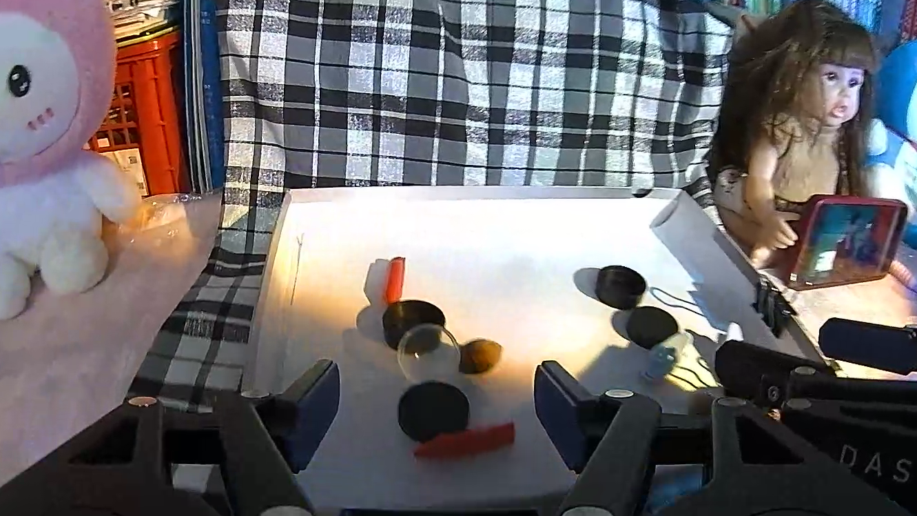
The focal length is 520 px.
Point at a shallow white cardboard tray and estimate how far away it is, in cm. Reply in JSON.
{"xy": [333, 218], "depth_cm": 33.4}
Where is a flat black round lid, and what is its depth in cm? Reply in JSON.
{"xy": [434, 411], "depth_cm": 22.7}
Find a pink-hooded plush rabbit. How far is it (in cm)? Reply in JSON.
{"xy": [9, 101], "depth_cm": 20.3}
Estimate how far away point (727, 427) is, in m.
0.078
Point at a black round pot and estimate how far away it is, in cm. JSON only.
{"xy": [413, 321], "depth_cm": 27.0}
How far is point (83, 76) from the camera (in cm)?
23.7
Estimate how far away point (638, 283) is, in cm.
31.0
